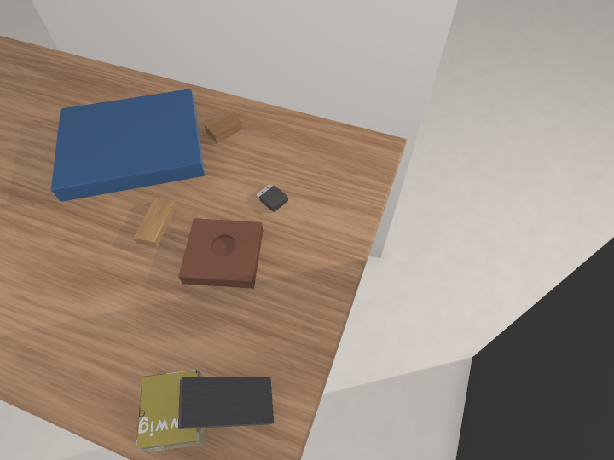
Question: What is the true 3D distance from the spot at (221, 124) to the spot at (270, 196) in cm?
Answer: 15

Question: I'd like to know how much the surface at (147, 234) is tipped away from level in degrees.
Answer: 0

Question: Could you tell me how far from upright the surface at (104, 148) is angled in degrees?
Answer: 90

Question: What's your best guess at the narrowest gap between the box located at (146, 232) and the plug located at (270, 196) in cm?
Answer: 11

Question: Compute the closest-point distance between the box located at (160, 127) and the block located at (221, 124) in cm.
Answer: 1

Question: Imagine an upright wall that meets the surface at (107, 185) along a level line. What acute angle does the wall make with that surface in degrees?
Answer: 0

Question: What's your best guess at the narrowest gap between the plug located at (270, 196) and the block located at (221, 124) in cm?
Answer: 12

